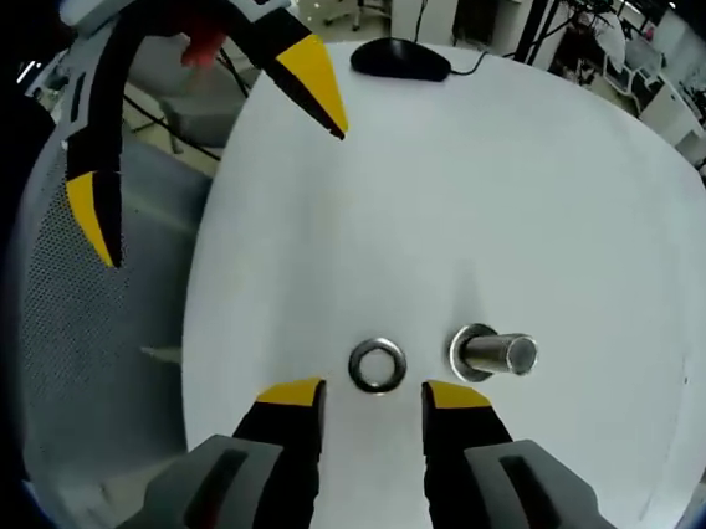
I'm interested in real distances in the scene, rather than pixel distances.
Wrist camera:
Question: Estimate the distance that separates the spot at 500,116 and the spot at 429,237. No need to be exact.
Answer: 172mm

Question: Estimate the distance that separates the spot at 163,390 and the spot at 292,321. No need to be exact.
Answer: 138mm

Question: Estimate the distance that separates the spot at 187,108 and the spot at 445,168. No need to be exact.
Answer: 707mm

Question: What's farther from the viewpoint: the spot at 187,108 or the spot at 500,116?
Answer: The spot at 187,108

Question: How far does the camera sit from the spot at 445,168? No need to be exact.
Answer: 194mm

Question: Is the spot at 292,321 less than 300mm out from the lens?
Answer: Yes

Question: Judge whether the spot at 429,237 lies more than 70mm away from the camera.
Answer: Yes

Question: How far does the spot at 481,383 lie from the point of view of this shot? No need to be exact.
Answer: 145mm

